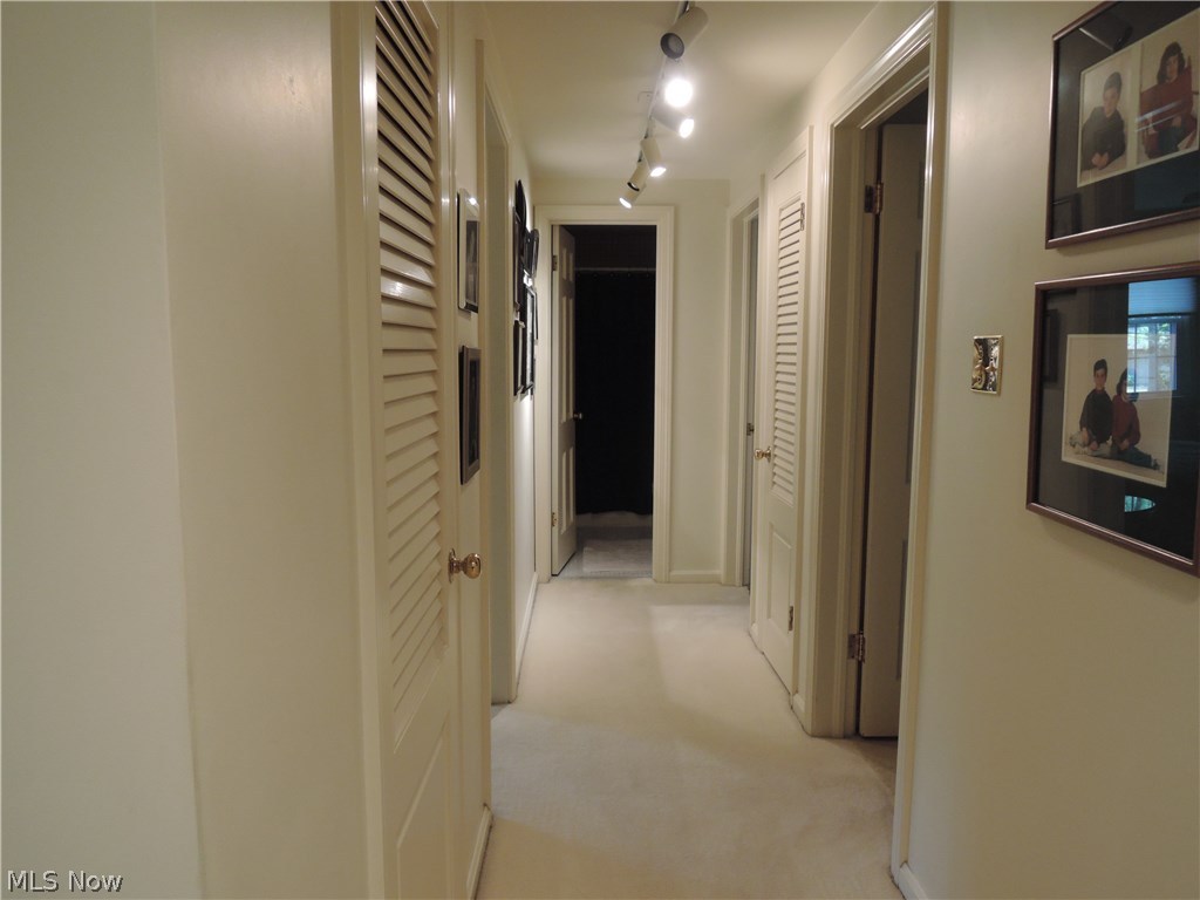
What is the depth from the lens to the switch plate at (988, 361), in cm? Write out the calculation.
Edges: (988, 335), (985, 394)
True span across the view ≈ 11.9 cm
Apparent span = √((988 - 985)² + (394 - 335)²) = 59 px
Focal length ≈ 830 px
Depth = focal length × true span / apparent span = 830 × 11.9 / 59 = 167.4 cm
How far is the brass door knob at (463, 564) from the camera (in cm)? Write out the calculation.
Edges: (447, 565), (482, 565)
True span across the view ≈ 7.1 cm
Apparent span = 482 - 447 = 35 px
Depth = focal length × true span / apparent span = 830 × 7.1 / 35 = 168.4 cm
